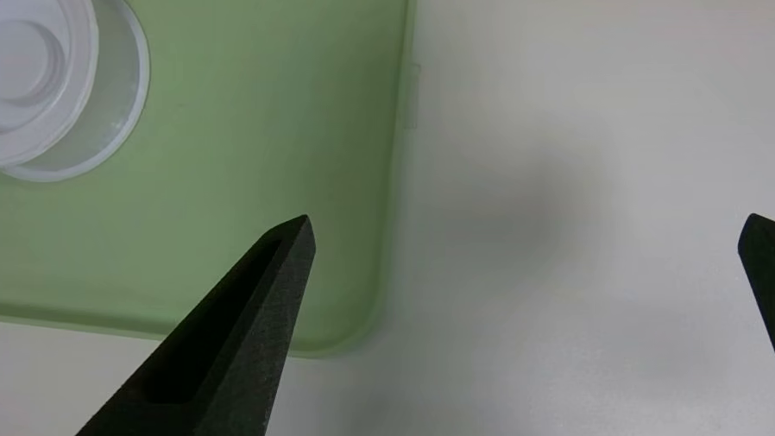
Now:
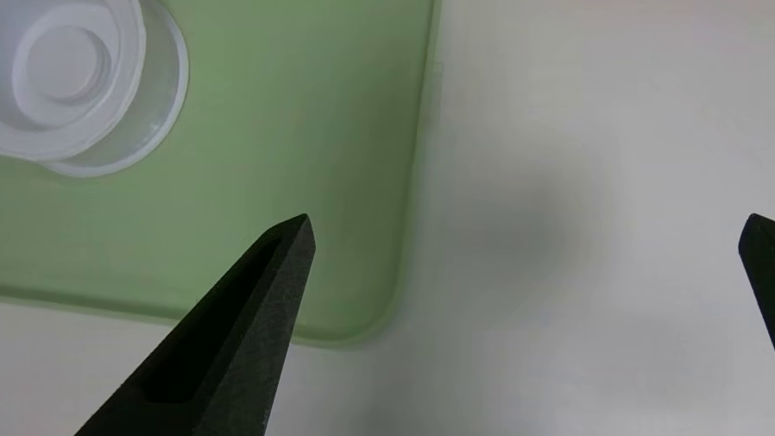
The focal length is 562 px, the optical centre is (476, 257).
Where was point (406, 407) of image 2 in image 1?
[395, 415]
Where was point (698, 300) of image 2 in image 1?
[694, 297]
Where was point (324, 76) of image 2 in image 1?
[297, 68]
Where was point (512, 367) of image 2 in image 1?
[503, 371]
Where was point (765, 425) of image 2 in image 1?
[764, 423]
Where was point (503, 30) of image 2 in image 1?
[485, 15]
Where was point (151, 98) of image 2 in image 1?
[111, 97]
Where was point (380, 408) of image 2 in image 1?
[367, 418]
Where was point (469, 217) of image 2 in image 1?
[455, 215]
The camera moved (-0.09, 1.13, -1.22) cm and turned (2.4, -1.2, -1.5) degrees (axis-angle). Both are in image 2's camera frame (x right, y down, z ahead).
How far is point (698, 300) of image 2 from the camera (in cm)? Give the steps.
Match in image 1: (694, 297)
Lens distortion: small
Without the rotation = (694, 297) rotated by (-2.4, 1.2, 1.5) degrees = (707, 327)
Shift in y = 327 - 300 = 27 px
Pixels from centre = 327 - 257 = 70 px
Depth = (focal length * move down - pixels from centre * move ahead) / shift = (562 * 1.13 - 70 * (-1.22)) / 27 = (635.06 - (-85.4)) / 27 = 720.46 / 27 = 26.7 cm
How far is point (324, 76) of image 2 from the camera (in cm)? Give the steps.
Match in image 1: (297, 68)
Lens distortion: small
Without the rotation = (297, 68) rotated by (-2.4, 1.2, 1.5) degrees = (317, 91)
Shift in y = 91 - 76 = 15 px
Pixels from centre = 91 - 257 = -166 px
Depth = (focal length * move down - pixels from centre * move ahead) / shift = (562 * 1.13 - (-166) * (-1.22)) / 15 = (635.06 - 202.52) / 15 = 432.54 / 15 = 28.8 cm
